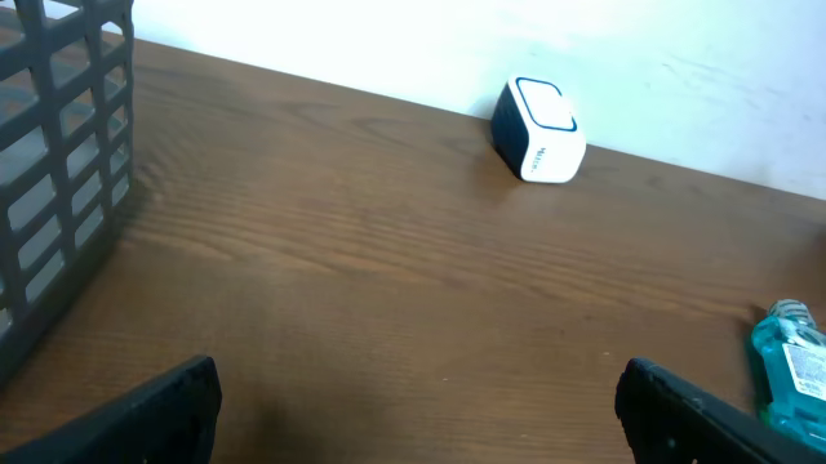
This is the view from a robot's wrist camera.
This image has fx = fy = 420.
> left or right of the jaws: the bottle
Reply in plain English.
Relative to the end effector, the bottle falls on the right.
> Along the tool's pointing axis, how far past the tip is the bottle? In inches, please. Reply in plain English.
The approach-axis offset between the TCP and the bottle is 8.0in.
